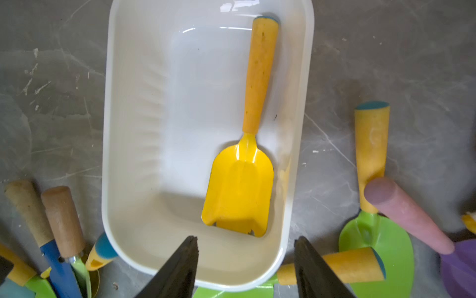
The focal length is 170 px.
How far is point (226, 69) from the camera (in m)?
0.189
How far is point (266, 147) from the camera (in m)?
0.190
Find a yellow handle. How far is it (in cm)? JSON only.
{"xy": [265, 25], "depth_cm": 15.1}
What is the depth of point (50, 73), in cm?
22.2
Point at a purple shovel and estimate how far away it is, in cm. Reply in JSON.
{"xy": [384, 194], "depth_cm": 14.0}
